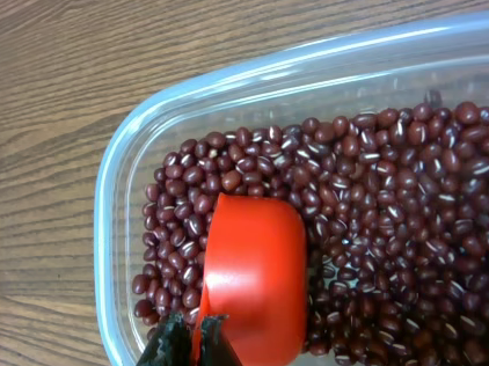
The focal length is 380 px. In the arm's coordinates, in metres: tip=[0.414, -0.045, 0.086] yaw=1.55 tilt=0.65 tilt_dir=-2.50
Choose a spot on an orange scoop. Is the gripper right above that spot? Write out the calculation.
Orange scoop: pixel (255, 251)
Where the gripper would land: (230, 322)
Error right in the picture ≈ 0.007 m
Error up in the picture ≈ 0.022 m
Picture right, in the arm's axes = (cos(yaw), sin(yaw)) = (cos(1.55), sin(1.55)) = (0.021, 1.000)
Picture up, in the arm's axes = (-sin(yaw), cos(yaw)) = (-1.000, 0.021)
Move = error right × picture right + error up × picture up = 0.007 × (0.021, 1.000) + 0.022 × (-1.000, 0.021) = (-0.022, 0.007) m
Target = tip + move = (0.414, -0.045) + (-0.022, 0.007) = (0.392, -0.038) m
Length of the move = √((-0.022)² + 0.007²) = 0.023 m
Lined up (within 0.02 m)? 0.023 ≥ 0.02, so no
